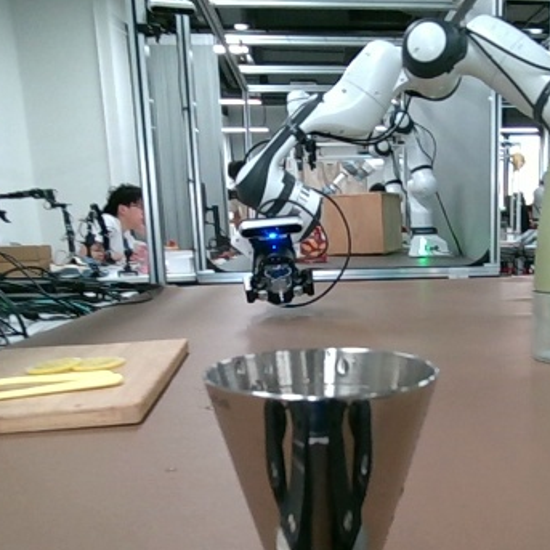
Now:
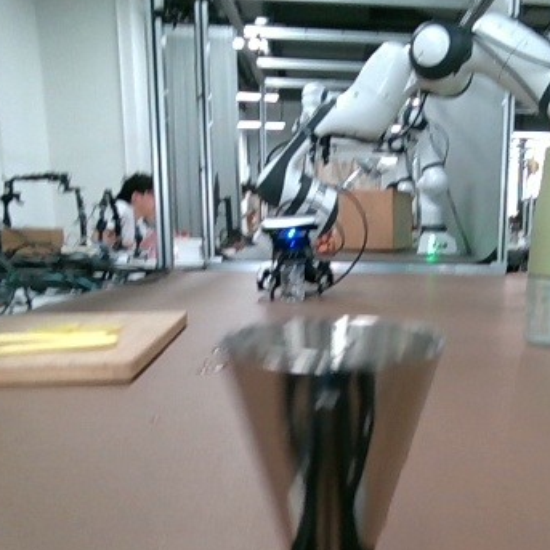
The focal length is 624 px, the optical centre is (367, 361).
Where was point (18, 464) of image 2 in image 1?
[35, 529]
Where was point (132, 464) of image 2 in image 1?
[153, 524]
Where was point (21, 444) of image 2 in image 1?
[35, 506]
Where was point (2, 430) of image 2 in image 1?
[13, 488]
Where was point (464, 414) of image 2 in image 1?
[484, 447]
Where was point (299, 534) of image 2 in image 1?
moved
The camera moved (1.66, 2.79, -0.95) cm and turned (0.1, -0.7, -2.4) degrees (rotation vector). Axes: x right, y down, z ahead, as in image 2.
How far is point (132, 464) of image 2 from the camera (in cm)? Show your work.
Same point in image 1: (153, 524)
Lens distortion: small
Without the rotation = (153, 524) rotated by (-0.1, 0.7, 2.4) degrees = (155, 516)
Parallax in y = 516 - 464 = 52 px
Pixels from centre = 516 - 361 = 155 px
Depth = (focal length * move down - pixels from centre * move ahead) / parallax = (624 * 2.79 - 155 * (-0.95)) / 52 = (1740.96 - (-147.25)) / 52 = 1888.21 / 52 = 36.3 cm
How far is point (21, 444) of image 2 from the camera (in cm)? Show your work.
Same point in image 1: (35, 506)
Lens distortion: small
Without the rotation = (35, 506) rotated by (-0.1, 0.7, 2.4) degrees = (39, 492)
Parallax in y = 492 - 444 = 48 px
Pixels from centre = 492 - 361 = 131 px
Depth = (focal length * move down - pixels from centre * move ahead) / parallax = (624 * 2.79 - 131 * (-0.95)) / 48 = (1740.96 - (-124.45)) / 48 = 1865.41 / 48 = 38.9 cm
